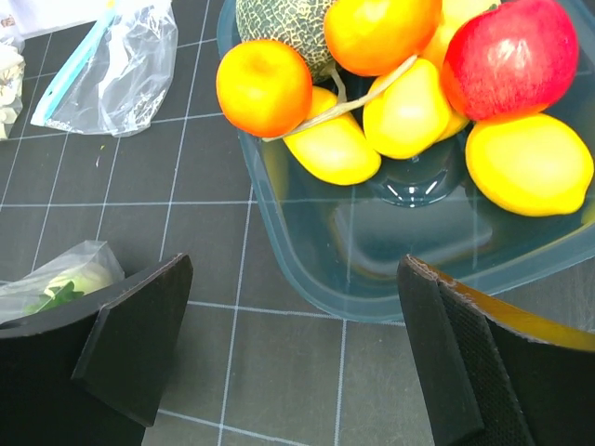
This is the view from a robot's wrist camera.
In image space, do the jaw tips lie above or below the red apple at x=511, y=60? Below
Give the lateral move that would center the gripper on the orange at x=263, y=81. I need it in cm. Left: 2.3 centimeters
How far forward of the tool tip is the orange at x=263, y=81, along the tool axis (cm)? About 16.1 centimeters
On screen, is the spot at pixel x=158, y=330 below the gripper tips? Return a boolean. True
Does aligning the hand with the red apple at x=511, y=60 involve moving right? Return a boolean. True
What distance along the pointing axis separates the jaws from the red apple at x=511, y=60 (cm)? About 13.2 centimeters
